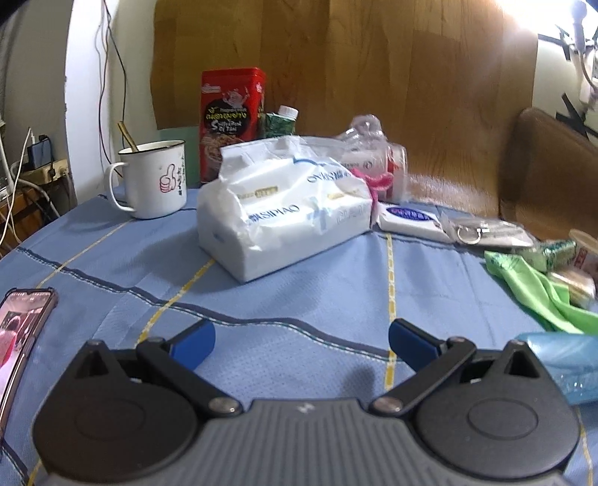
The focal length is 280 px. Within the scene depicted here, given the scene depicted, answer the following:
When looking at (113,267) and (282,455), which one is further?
(113,267)

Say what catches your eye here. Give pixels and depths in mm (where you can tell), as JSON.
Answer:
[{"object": "phone", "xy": [18, 329]}, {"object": "white mug", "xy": [155, 179], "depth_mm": 287}, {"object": "white tissue pack", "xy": [287, 202], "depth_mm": 232}]

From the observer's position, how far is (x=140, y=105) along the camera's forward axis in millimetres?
477

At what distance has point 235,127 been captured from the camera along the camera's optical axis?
1.209 feet

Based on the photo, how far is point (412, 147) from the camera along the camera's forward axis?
1.514ft

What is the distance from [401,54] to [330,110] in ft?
0.572

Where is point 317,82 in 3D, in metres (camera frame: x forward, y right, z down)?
(0.431, 0.023, -0.310)

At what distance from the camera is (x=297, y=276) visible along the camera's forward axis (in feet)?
0.731

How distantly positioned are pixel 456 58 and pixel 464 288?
0.428 m

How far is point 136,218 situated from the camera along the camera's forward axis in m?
0.306

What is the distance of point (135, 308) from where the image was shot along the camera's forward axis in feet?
0.567

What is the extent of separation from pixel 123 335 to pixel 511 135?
0.651 m

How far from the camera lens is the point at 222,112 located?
14.00 inches

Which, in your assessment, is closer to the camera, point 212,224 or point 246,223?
point 246,223

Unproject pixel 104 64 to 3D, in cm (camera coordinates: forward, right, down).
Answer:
(40.2, -46.9, -44.7)

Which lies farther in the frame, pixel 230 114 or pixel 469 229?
pixel 230 114

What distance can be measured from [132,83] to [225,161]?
0.529 m

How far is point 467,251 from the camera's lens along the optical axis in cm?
28.6
